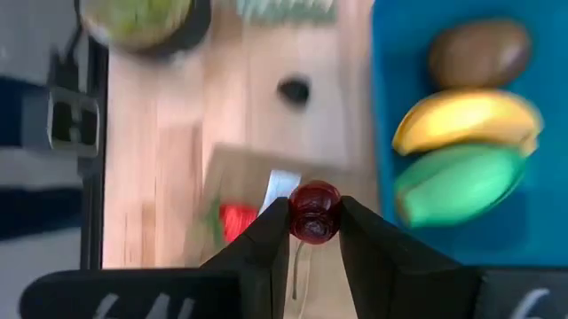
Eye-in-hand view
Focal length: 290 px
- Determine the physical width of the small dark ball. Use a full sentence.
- Side to side, the width of the small dark ball is about 2.5 centimetres.
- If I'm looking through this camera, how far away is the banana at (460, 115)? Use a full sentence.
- The distance between the lens and the banana at (460, 115) is 19.2 centimetres.
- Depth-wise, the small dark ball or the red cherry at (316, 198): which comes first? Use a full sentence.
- From the camera's viewpoint, the closer of the small dark ball and the red cherry at (316, 198) is the red cherry.
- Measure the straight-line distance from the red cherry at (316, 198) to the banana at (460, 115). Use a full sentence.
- The Euclidean distance from the red cherry at (316, 198) to the banana at (460, 115) measures 14.7 centimetres.
